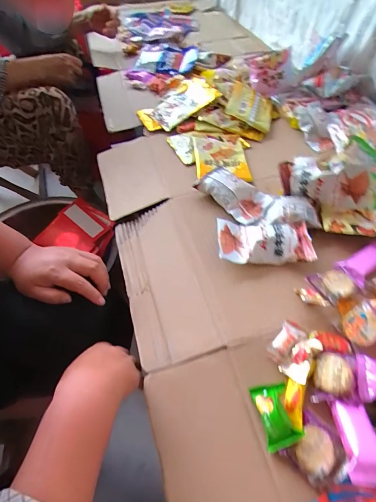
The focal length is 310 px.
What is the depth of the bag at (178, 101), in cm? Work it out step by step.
Opposite edges: (145, 127), (209, 84)
True span ≈ 18.6 cm
Span in the image = √((209 - 145)² + (127 - 84)²) = 77 px
Distance = focal length × true span / span in the image = 310 × 18.6 / 77 = 74.9 cm
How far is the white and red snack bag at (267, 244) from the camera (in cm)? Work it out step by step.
Opposite edges: (217, 241), (313, 245)
True span ≈ 14.5 cm
Span in the image = √((313 - 217)² + (245 - 241)²) = 96 px
Distance = focal length × true span / span in the image = 310 × 14.5 / 96 = 46.8 cm
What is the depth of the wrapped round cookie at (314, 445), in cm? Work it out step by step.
Opposite edges: (306, 408), (321, 489)
True span ≈ 8.4 cm
Span in the image = √((321 - 306)² + (489 - 408)²) = 82 px
Distance = focal length × true span / span in the image = 310 × 8.4 / 82 = 31.8 cm
